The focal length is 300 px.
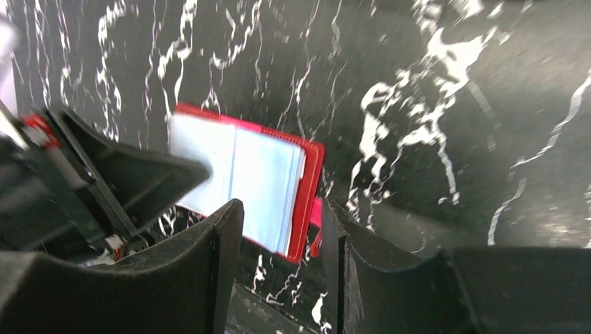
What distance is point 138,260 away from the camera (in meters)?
0.074

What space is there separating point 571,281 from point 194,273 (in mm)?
74

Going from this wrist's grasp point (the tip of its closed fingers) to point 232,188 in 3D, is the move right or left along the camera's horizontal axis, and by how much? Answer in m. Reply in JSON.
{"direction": "left", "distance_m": 0.048}

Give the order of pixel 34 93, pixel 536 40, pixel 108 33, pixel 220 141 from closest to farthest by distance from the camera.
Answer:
1. pixel 536 40
2. pixel 220 141
3. pixel 108 33
4. pixel 34 93

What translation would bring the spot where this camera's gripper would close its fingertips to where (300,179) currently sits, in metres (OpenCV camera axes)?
(0.011, -0.010, 0.083)

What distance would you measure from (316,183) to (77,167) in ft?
0.530

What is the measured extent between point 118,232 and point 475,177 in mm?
238

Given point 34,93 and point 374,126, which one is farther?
point 34,93

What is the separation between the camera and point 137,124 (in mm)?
336

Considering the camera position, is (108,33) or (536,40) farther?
(108,33)

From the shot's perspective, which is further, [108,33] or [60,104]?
[60,104]

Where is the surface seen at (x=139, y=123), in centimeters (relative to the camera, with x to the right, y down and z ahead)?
(-17.4, -5.2, 33.4)

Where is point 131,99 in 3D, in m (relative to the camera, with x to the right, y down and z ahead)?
(-0.183, -0.078, 0.333)

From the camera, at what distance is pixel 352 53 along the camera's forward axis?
0.663 ft

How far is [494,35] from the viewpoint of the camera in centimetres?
16.2

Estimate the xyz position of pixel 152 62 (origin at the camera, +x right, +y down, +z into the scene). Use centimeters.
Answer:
(-14.5, -10.9, 30.4)

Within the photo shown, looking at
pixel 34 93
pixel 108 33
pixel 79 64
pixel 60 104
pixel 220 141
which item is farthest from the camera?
pixel 34 93

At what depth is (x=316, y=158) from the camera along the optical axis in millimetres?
227

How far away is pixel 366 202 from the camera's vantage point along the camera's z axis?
0.218 m

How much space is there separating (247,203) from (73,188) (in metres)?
0.124

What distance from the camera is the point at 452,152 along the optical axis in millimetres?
184

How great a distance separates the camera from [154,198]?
23.9 centimetres

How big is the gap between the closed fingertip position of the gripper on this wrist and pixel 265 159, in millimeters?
99

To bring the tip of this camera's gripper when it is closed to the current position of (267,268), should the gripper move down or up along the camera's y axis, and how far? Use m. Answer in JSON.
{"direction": "down", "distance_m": 0.074}

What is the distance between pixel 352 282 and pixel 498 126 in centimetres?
14.7

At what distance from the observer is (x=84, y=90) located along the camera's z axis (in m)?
0.378

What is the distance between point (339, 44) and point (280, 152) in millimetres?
88
